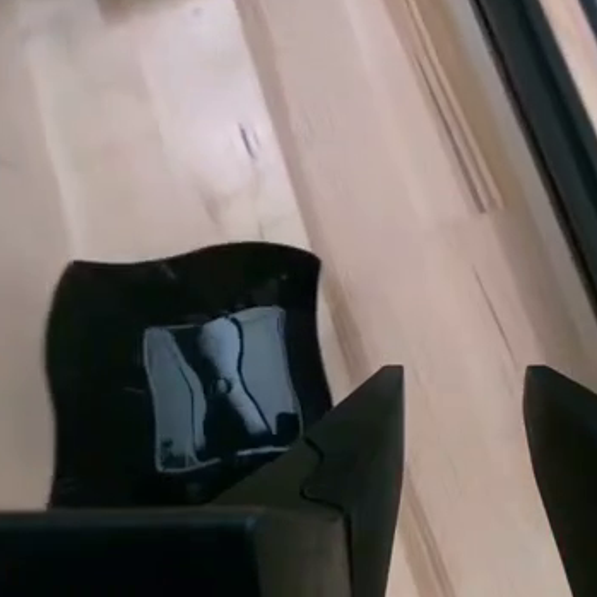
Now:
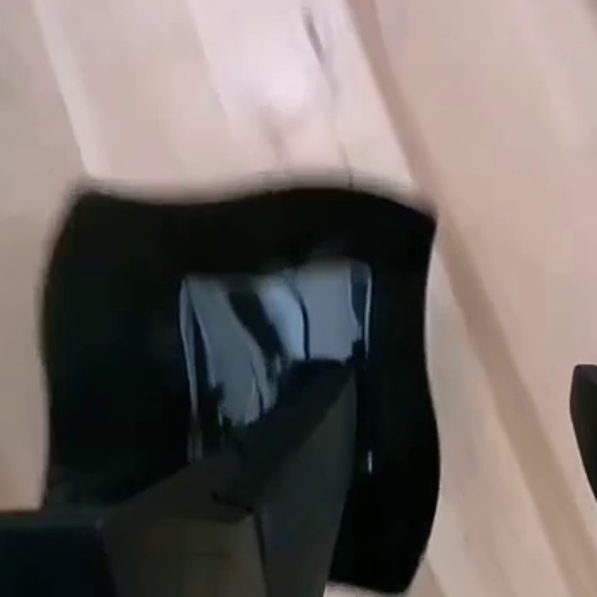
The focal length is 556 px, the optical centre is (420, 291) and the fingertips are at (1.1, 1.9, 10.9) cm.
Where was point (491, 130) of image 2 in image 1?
[368, 215]
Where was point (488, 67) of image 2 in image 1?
[369, 171]
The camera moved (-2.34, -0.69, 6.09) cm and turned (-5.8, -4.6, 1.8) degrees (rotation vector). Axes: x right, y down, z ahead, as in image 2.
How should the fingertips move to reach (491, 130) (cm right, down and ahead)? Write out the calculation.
Match in image 1: (368, 215)
Lens distortion: small
With the camera's turn undone = (368, 215) rotated by (5.8, 4.6, -1.8) degrees = (409, 158)
Shift in x = 409 - 491 = -82 px
Pixels from centre = 409 - 420 = -11 px
Depth = (focal length * move right - pixels from centre * move ahead) / shift = (556 * (-2.34) - (-11) * 6.09) / (-82) = (-1301.04 - (-66.99)) / (-82) = -1234.05 / (-82) = 15.0 cm
Right of the camera = (x - centre x) * depth / focal length = (491 - 420) * 15.0 / 556 = 1.9 cm
Down from the camera = (y - centre y) * depth / focal length = (130 - 291) * 15.0 / 556 = -4.3 cm
From the fingertips = (right, down, depth) - fingertips = (1.9, -4.3, 15.0) - (1.1, 1.9, 10.9) = (0.8, -6.2, 4.1) cm
Would closing now pinch that exact spot? no
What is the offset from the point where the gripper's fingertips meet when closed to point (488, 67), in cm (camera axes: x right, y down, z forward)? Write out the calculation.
Match in image 1: (369, 171)
Lens distortion: small
With the camera's turn undone = (369, 171) rotated by (5.8, 4.6, -1.8) degrees = (408, 112)
Shift in x = 408 - 488 = -80 px
Pixels from centre = 408 - 420 = -12 px
Depth = (focal length * move right - pixels from centre * move ahead) / shift = (556 * (-2.34) - (-12) * 6.09) / (-80) = (-1301.04 - (-73.08)) / (-80) = -1227.96 / (-80) = 15.3 cm
Right of the camera = (x - centre x) * depth / focal length = (488 - 420) * 15.3 / 556 = 1.9 cm
Down from the camera = (y - centre y) * depth / focal length = (67 - 291) * 15.3 / 556 = -6.2 cm
From the fingertips = (right, down, depth) - fingertips = (1.9, -6.2, 15.3) - (1.1, 1.9, 10.9) = (0.8, -8.1, 4.4) cm
Would closing now pinch that exact spot? no
